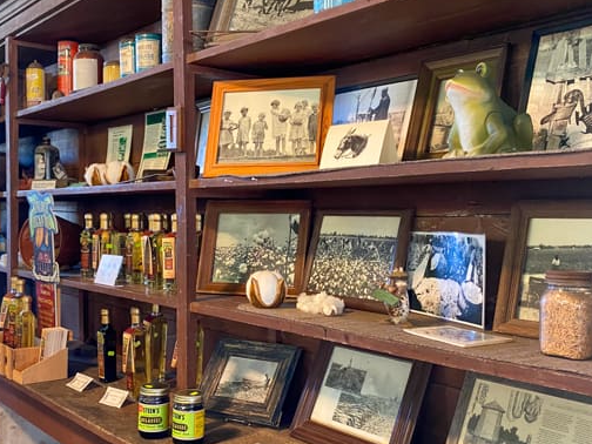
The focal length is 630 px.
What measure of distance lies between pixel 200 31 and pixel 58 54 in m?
1.04

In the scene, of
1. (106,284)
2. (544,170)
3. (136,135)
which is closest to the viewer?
(544,170)

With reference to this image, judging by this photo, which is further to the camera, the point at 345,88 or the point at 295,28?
the point at 345,88

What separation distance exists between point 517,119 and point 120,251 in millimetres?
1469

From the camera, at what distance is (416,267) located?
1.41 m

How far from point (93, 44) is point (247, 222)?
1311mm

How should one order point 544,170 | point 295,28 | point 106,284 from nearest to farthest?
point 544,170 < point 295,28 < point 106,284

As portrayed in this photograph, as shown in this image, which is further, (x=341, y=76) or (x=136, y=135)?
(x=136, y=135)

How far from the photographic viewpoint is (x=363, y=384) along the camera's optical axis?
56.3 inches

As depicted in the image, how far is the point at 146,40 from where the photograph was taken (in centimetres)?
188

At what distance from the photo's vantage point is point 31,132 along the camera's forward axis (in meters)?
2.80

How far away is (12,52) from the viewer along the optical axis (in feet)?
8.36

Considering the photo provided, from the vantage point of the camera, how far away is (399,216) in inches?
57.5

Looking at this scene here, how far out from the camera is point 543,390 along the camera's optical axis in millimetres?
1168

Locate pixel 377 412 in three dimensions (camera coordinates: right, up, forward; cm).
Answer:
(18, -42, 137)

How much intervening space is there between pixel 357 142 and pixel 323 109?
0.25 metres

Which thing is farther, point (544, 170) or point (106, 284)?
point (106, 284)

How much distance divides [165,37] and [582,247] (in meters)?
1.25

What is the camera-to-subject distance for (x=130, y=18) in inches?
89.6

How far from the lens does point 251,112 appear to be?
164 centimetres

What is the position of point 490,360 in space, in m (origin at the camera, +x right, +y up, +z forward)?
(0.31, -0.22, 1.00)

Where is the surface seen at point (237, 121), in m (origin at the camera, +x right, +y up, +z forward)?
(-0.15, 0.26, 1.64)

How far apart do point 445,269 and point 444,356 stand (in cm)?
32
